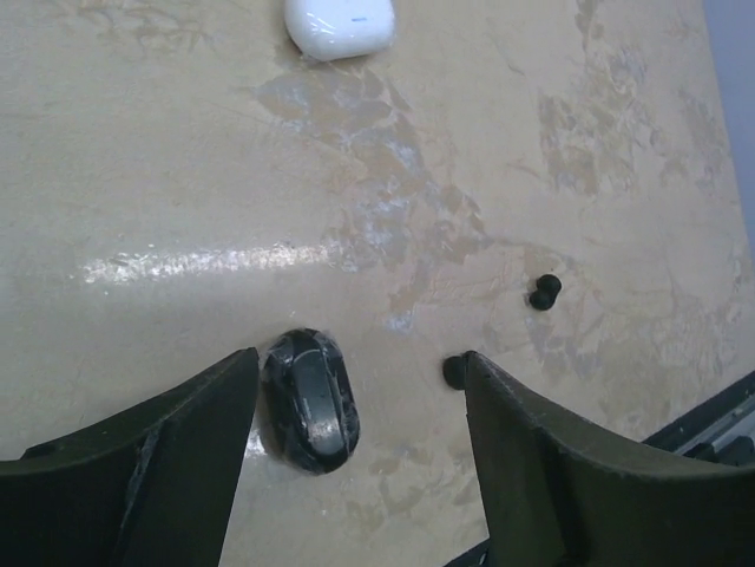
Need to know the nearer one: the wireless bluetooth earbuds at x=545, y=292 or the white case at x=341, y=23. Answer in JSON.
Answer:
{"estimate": "white case"}
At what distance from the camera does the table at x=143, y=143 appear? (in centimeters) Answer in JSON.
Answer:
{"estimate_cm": 19.8}
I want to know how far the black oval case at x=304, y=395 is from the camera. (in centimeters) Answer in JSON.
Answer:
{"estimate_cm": 20.0}
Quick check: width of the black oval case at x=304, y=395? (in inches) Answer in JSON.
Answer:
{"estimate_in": 1.5}
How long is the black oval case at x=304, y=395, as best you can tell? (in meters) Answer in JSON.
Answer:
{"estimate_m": 0.064}
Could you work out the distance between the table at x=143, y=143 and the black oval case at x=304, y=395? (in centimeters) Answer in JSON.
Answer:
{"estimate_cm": 13.0}
